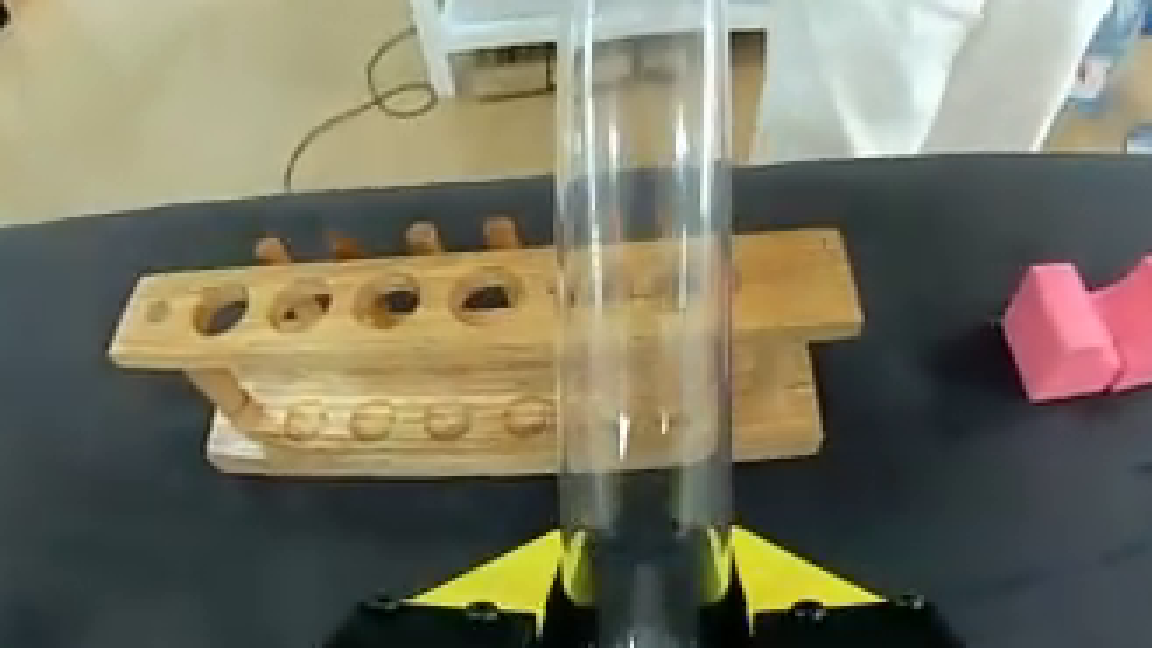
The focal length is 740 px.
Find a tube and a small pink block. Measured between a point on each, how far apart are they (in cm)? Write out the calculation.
Tube: pixel (649, 12), depth ≈ 9.4 cm
Small pink block: pixel (1052, 327), depth ≈ 25.4 cm
Gap in the image plane ≈ 15.8 cm
Depth gap = 25.4 - 9.4 = 16.0 cm
Distance = √(gap in the image plane² + depth gap²) = √(15.8² + 16.0²) = 22.5 cm
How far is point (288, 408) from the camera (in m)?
0.26
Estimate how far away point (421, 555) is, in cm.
24.0
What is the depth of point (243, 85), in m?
1.75
